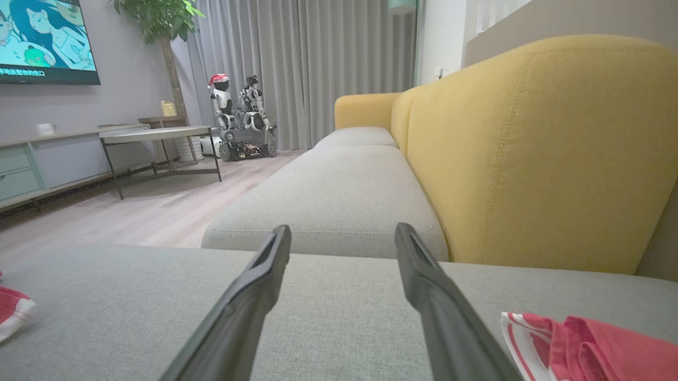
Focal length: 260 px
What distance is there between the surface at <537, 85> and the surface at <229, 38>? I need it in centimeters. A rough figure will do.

405 centimetres.

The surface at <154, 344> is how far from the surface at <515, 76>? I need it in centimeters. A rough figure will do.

57 centimetres.

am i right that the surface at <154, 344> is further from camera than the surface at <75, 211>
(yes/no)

No.

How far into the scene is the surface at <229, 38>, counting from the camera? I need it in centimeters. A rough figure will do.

337 centimetres.

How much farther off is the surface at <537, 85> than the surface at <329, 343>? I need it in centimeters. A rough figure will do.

14 centimetres.

